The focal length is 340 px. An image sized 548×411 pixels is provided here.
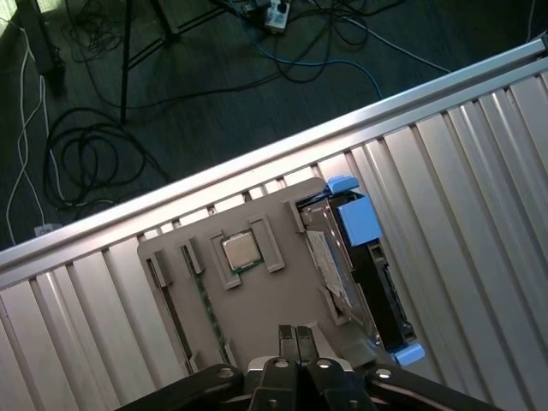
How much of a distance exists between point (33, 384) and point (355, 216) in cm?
36.9

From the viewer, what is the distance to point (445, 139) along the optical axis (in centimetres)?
37.5

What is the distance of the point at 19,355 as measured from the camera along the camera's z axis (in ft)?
1.125

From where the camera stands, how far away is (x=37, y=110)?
47.32 inches

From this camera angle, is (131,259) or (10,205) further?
(10,205)

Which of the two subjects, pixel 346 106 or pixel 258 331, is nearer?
pixel 258 331

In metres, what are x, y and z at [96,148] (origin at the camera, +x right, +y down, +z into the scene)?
(-0.633, -0.220, 1.198)

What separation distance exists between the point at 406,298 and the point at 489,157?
184 millimetres

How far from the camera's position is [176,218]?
1.176ft

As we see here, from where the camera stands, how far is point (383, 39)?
4.122 ft

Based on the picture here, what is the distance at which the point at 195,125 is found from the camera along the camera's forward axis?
1.209 meters

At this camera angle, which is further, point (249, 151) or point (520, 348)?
point (249, 151)

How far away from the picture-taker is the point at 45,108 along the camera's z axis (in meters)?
1.202

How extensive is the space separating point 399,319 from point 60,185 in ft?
4.271

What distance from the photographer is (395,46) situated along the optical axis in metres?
1.257

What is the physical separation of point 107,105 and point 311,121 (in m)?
0.734

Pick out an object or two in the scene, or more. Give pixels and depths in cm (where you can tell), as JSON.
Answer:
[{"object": "chip", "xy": [240, 251], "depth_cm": 34.2}, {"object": "grey holder", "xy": [279, 295], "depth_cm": 35.0}, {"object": "disk", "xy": [330, 262]}]

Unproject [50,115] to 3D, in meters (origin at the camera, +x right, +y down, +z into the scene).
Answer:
(-0.801, -0.341, 1.202)
